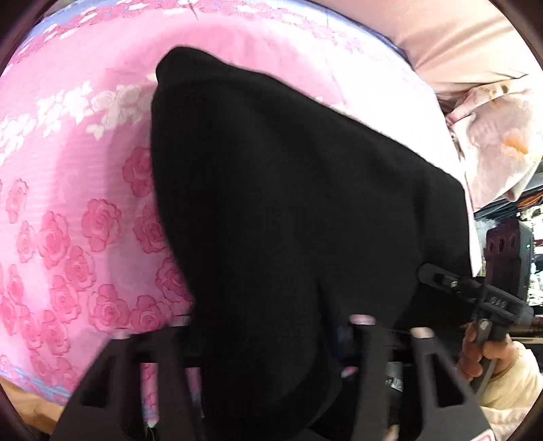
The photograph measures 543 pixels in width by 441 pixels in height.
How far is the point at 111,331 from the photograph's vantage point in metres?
0.089

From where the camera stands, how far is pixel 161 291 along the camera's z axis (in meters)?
0.108

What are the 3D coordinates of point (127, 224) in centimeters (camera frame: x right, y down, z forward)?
(-8.8, -0.1, 10.5)

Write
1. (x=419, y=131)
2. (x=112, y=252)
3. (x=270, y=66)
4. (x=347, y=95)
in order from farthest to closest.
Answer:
(x=419, y=131), (x=347, y=95), (x=270, y=66), (x=112, y=252)

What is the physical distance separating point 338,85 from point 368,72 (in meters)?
0.135

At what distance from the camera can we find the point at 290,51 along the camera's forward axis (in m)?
0.201

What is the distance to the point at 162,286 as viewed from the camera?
10.9 cm

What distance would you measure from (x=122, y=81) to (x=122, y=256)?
15.2 centimetres

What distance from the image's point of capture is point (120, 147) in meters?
0.108

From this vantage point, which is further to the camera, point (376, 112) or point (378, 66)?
point (378, 66)

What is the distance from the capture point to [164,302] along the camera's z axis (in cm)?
10.8

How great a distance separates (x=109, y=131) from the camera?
106 mm

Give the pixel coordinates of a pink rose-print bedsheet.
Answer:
[68,190]

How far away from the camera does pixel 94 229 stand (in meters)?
0.095

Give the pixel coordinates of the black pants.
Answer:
(288, 204)

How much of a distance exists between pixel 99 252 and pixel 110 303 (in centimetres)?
3.2

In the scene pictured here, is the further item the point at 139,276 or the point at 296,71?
the point at 296,71

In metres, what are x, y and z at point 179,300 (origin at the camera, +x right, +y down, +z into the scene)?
(-0.056, 0.044, 0.111)

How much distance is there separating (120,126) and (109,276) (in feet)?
0.345
